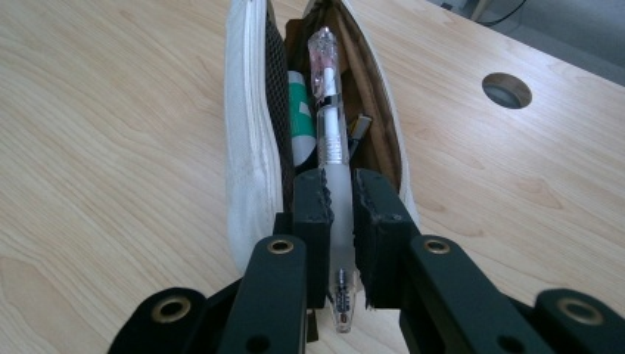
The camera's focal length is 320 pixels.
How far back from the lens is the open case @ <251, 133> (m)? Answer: ~0.144 m.
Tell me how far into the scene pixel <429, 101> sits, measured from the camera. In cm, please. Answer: ~30.9 cm.
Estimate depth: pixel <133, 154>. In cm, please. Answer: ~26.4 cm.
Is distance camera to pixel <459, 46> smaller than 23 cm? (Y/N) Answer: N.
